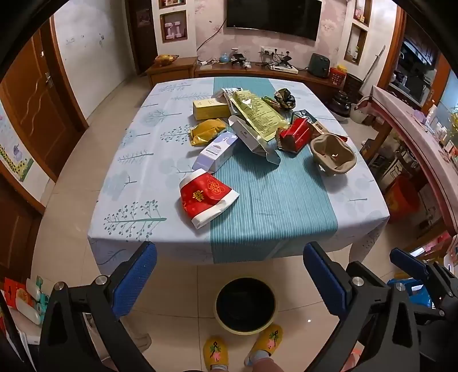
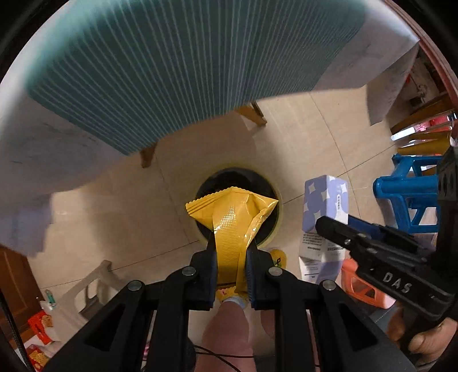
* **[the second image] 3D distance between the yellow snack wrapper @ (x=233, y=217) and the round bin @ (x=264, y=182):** 14.6 inches
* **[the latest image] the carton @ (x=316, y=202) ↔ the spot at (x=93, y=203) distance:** 34.6 inches
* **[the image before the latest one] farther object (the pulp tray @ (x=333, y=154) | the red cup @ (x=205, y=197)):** the pulp tray
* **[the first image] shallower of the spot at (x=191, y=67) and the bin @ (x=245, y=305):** the bin @ (x=245, y=305)
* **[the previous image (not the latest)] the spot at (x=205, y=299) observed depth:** 29.5 inches
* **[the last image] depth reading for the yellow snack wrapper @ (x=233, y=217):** 4.1 inches
